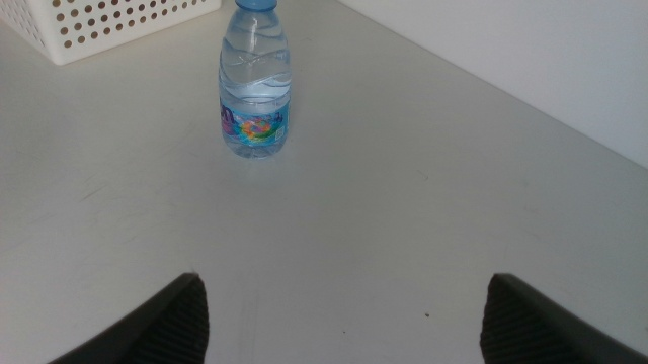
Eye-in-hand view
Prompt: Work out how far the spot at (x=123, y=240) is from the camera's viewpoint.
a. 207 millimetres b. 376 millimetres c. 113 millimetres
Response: b. 376 millimetres

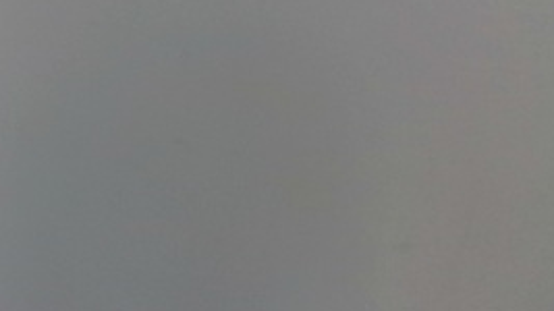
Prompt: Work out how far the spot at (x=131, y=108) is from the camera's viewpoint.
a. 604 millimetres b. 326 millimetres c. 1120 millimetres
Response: a. 604 millimetres

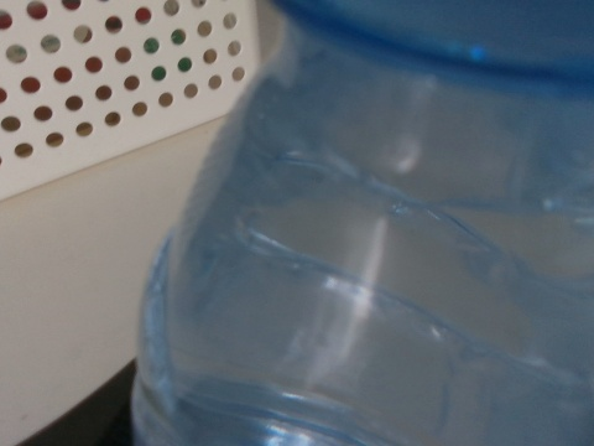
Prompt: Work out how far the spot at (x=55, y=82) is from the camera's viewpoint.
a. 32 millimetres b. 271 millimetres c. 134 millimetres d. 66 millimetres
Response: b. 271 millimetres

